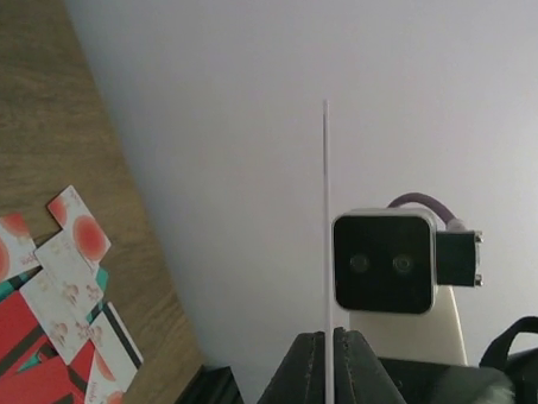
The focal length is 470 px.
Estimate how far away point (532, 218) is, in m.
0.656
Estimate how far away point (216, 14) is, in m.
0.661
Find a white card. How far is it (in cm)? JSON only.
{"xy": [67, 330], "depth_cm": 44.7}
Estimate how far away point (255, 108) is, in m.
0.673
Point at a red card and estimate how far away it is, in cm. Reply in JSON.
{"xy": [32, 399], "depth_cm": 38.8}
